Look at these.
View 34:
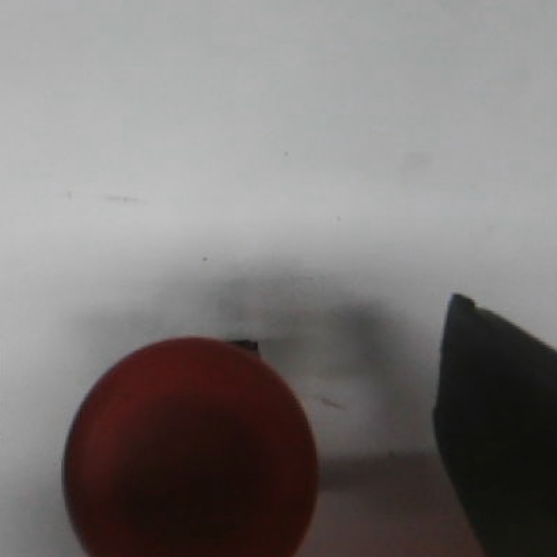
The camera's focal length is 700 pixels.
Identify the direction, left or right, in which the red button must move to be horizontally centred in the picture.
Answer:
right
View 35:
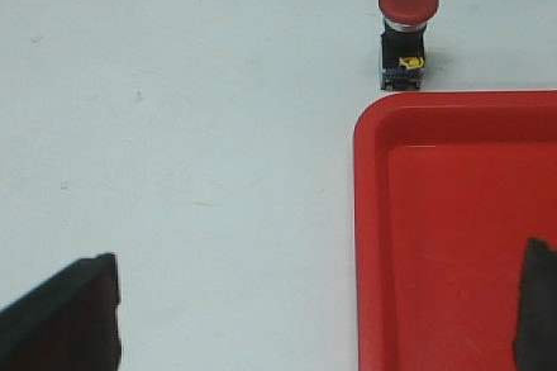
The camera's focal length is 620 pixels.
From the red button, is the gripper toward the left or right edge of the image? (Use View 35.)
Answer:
left
